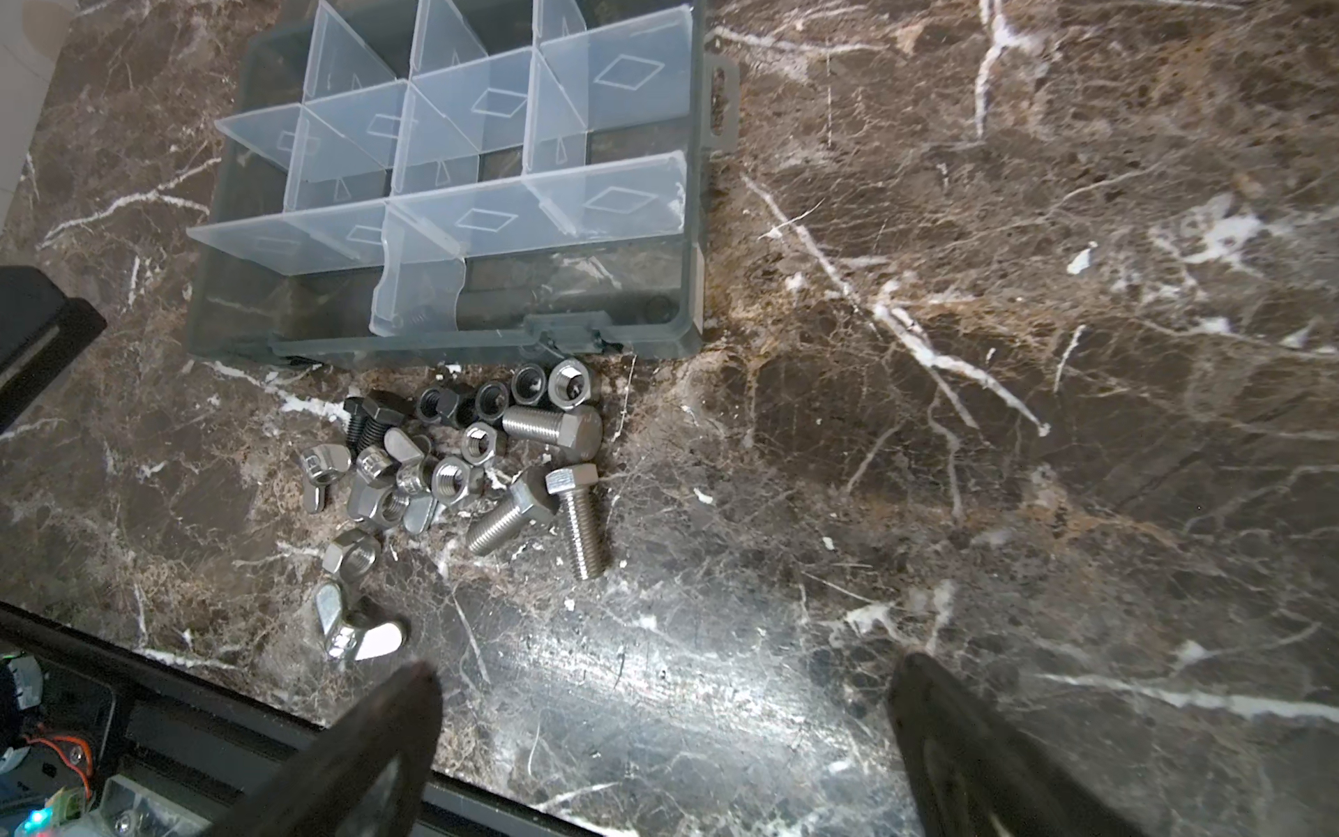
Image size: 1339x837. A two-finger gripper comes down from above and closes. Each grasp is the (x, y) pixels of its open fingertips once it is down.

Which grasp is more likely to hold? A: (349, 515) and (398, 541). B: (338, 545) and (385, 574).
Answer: B

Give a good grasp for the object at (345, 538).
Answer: [[330, 536], [403, 564]]

